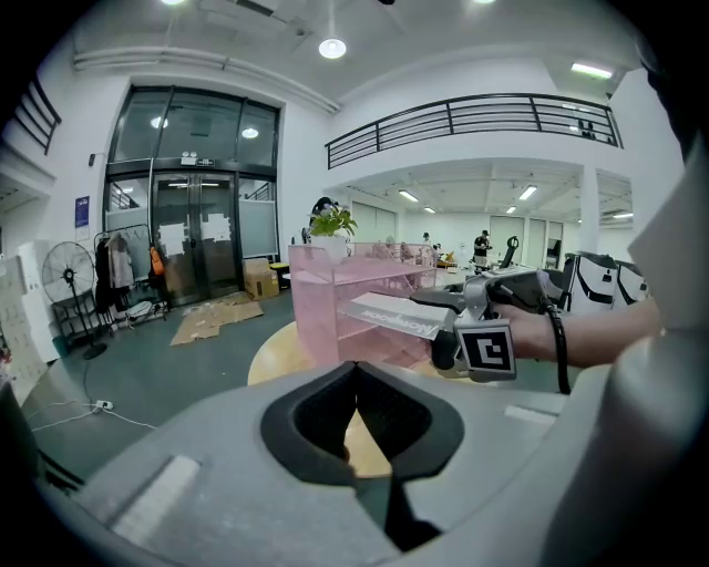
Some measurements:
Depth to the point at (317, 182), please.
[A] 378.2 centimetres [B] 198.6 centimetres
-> A
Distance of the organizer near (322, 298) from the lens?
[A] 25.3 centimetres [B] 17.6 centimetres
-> A
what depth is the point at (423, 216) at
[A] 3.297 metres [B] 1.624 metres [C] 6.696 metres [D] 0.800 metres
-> C
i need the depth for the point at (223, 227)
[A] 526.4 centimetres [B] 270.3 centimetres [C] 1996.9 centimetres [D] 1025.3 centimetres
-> B
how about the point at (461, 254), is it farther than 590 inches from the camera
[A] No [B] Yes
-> A
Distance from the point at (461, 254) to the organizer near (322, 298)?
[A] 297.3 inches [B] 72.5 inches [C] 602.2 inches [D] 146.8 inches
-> A
